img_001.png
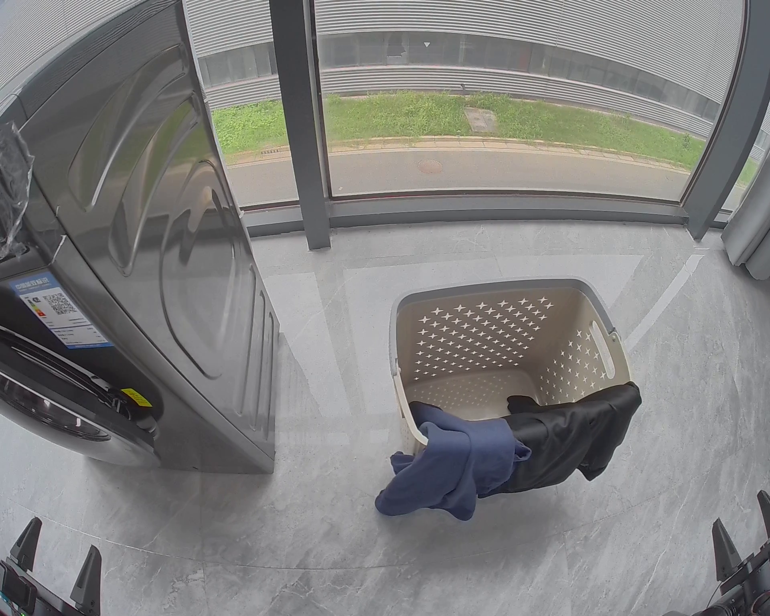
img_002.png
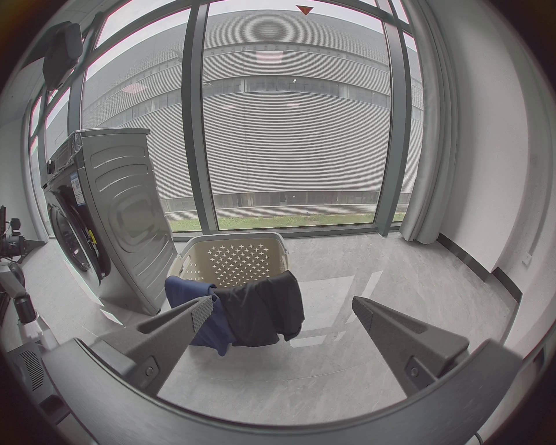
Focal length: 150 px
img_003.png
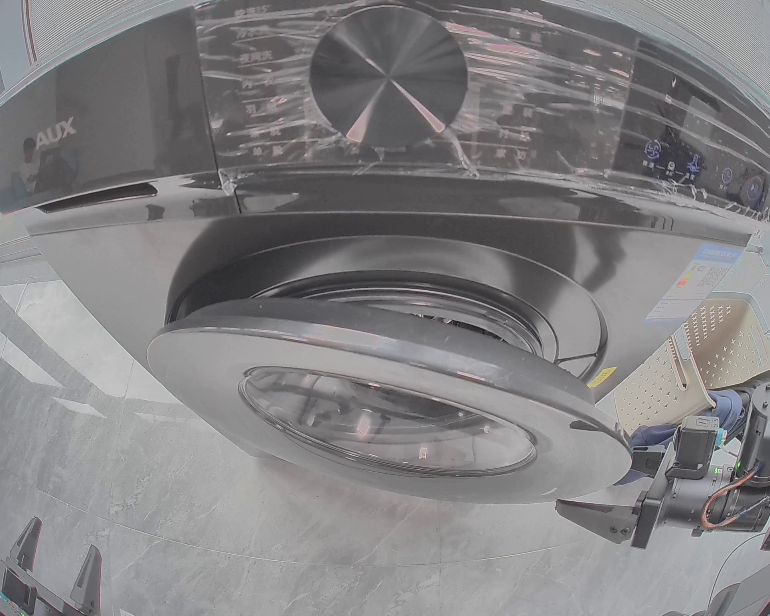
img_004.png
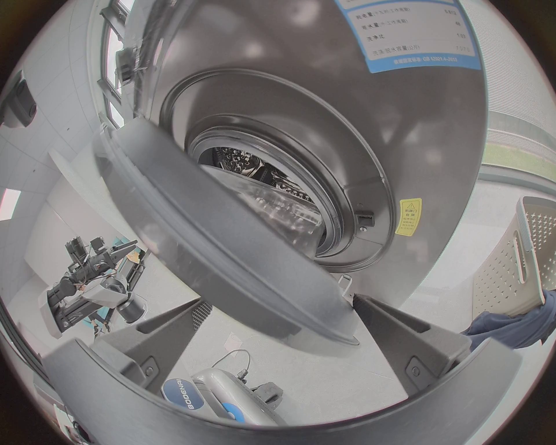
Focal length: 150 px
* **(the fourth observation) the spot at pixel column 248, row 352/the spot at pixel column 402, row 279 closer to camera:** The spot at pixel column 402, row 279.
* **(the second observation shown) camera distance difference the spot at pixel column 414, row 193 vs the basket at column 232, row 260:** 31.4 cm.
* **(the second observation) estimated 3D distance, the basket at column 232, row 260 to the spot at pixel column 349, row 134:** 111.6 cm.
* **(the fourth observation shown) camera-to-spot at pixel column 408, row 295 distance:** 20.9 cm.
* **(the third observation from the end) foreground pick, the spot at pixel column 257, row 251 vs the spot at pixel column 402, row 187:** The spot at pixel column 257, row 251.
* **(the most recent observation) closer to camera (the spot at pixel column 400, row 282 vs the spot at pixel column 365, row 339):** The spot at pixel column 400, row 282.
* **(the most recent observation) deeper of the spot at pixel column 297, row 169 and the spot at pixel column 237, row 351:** The spot at pixel column 237, row 351.
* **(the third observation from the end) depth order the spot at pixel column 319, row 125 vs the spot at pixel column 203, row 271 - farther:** The spot at pixel column 319, row 125.
